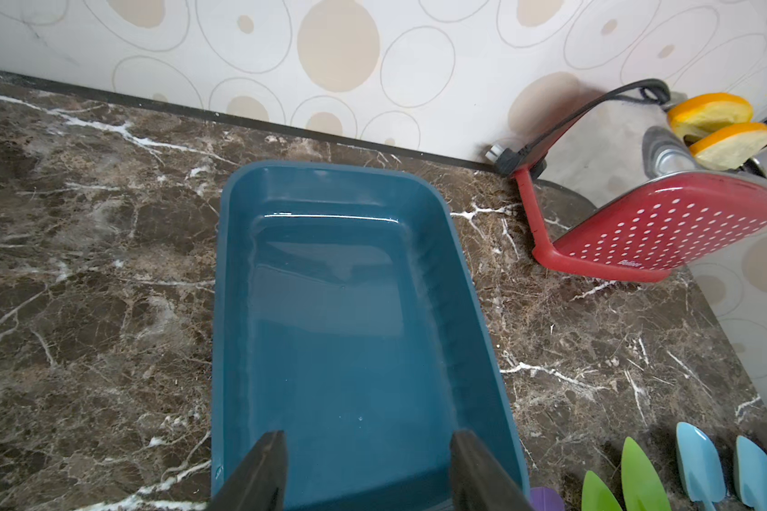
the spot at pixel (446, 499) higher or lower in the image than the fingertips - Lower
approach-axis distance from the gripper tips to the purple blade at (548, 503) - 118 mm
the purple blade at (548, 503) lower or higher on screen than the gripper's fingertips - Lower
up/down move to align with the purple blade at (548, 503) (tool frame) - Down by 253 mm
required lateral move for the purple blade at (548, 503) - Right
